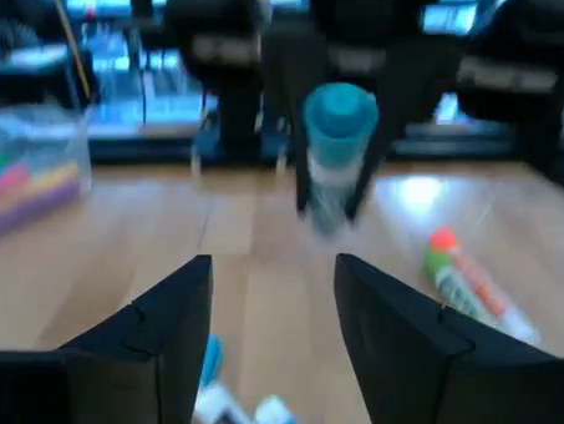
(1) How much left-right adjustment before the fingers are lined up with the yellow marker at (60, 175)? (in centimetres) Roughly is fine.
Solution: left 21 centimetres
(2) Tell me the distance between the camera and the yellow marker at (60, 175). (in centimetres) Roughly is fine.
Solution: 44 centimetres
